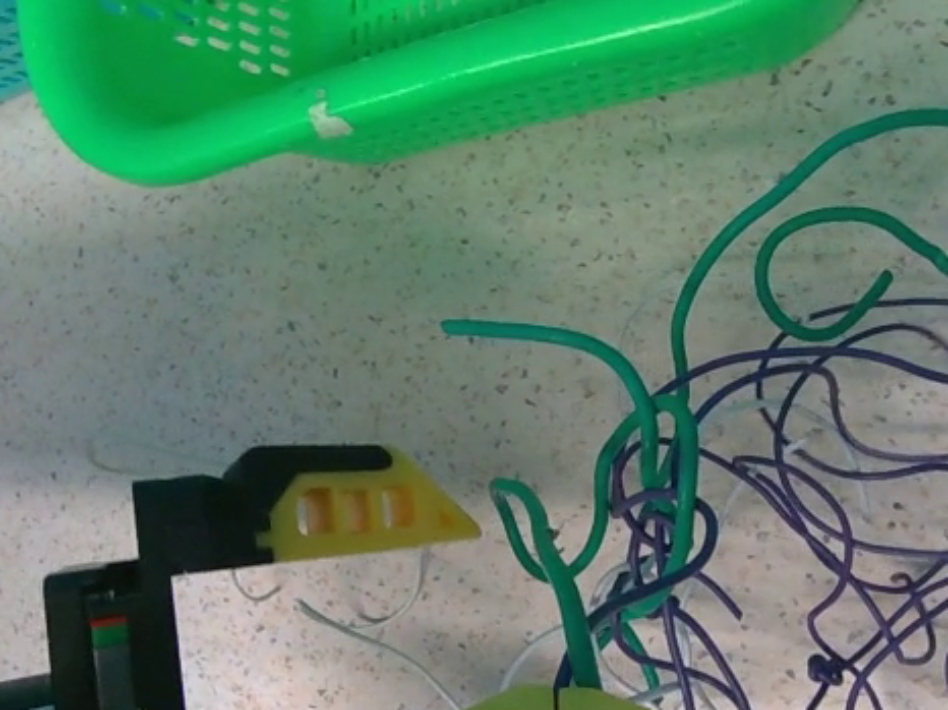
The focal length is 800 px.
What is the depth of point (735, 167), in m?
0.24
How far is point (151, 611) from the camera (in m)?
0.16
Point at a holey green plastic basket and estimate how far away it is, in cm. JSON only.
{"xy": [190, 55], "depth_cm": 25.8}
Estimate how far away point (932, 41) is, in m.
0.22
